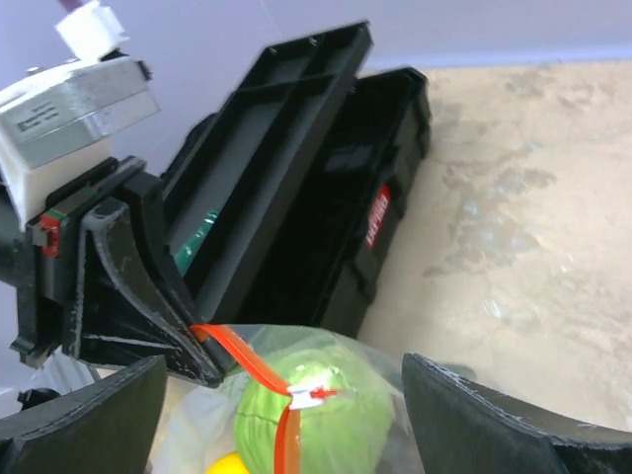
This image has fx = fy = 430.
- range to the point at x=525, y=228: 0.454 meters
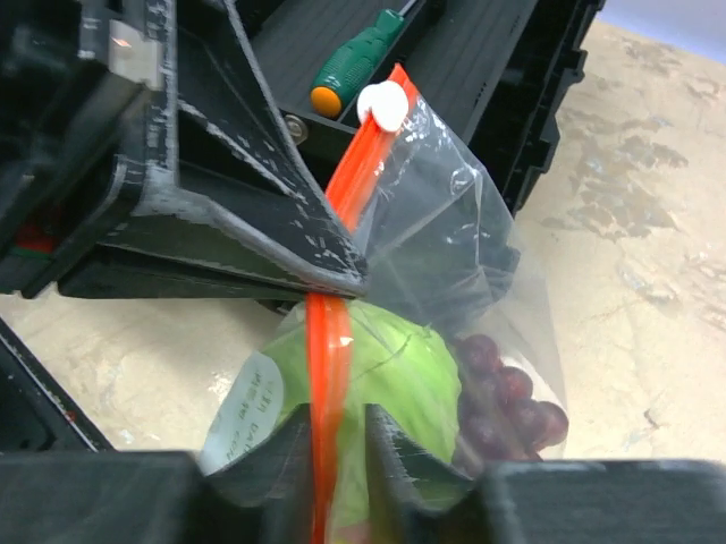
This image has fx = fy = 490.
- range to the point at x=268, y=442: 0.102 meters
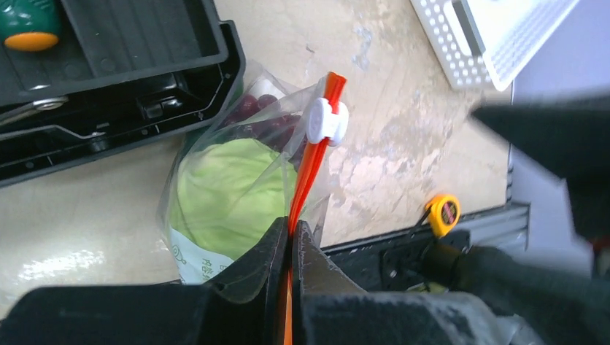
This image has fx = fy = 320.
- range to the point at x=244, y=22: 0.348 meters
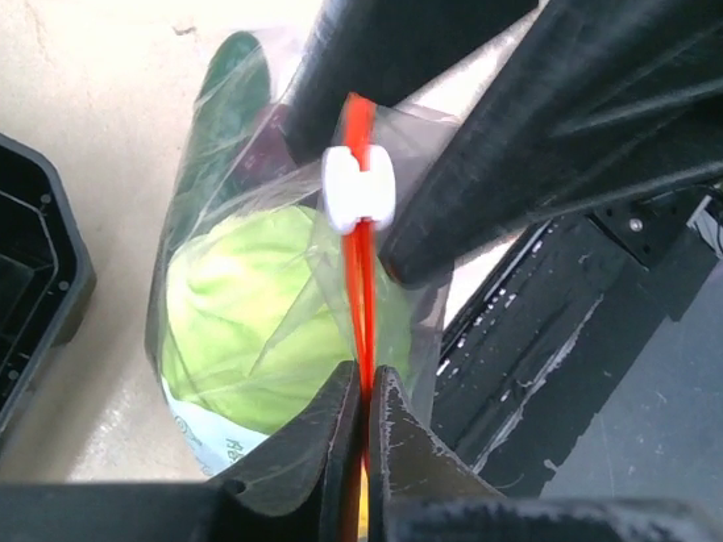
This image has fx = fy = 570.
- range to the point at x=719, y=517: 0.400 meters
